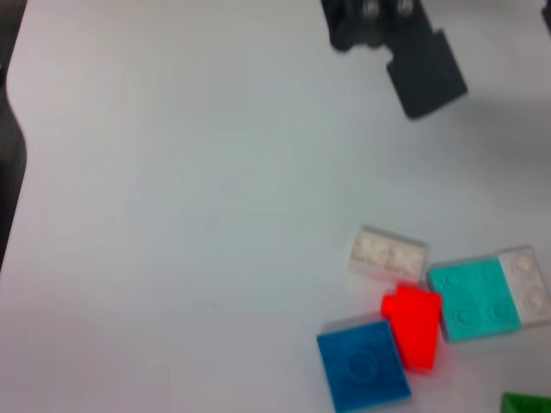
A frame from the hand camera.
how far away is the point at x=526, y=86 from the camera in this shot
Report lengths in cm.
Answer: 27.2 centimetres
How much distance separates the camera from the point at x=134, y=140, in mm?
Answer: 270 millimetres
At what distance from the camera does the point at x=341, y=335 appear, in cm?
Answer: 22.3 centimetres
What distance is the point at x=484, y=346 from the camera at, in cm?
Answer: 22.4 centimetres
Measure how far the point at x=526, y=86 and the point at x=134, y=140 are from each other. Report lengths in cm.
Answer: 20.4 centimetres
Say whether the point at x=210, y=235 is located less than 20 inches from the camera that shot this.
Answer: yes
